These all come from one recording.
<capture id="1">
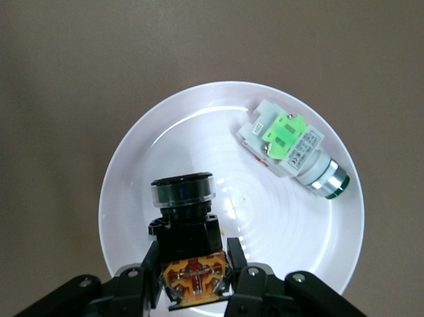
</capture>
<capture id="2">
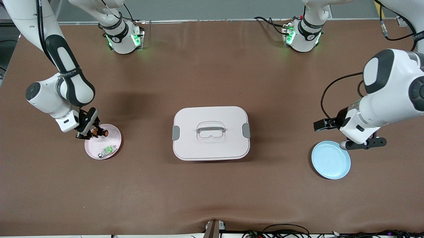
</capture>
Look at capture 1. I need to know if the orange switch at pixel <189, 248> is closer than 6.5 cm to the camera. nope
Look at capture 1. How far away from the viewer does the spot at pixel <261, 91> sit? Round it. The z-distance from the camera to the spot at pixel <261, 91> is 20 cm.
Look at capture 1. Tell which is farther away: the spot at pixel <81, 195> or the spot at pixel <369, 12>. Given the spot at pixel <81, 195> and the spot at pixel <369, 12>, the farther one from the lens is the spot at pixel <369, 12>.
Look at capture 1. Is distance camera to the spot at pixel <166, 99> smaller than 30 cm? yep
